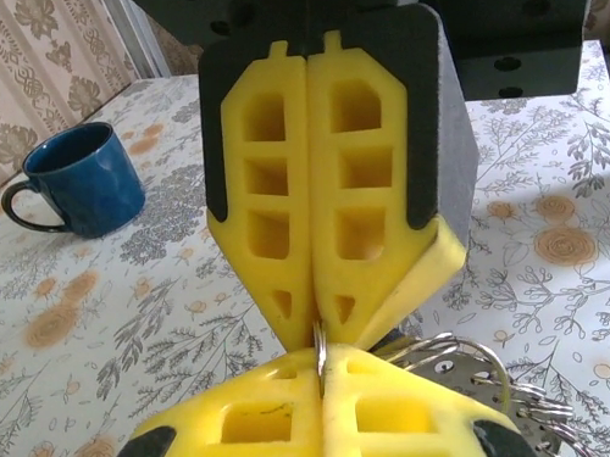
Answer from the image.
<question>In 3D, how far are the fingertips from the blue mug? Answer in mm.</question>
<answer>398 mm.</answer>
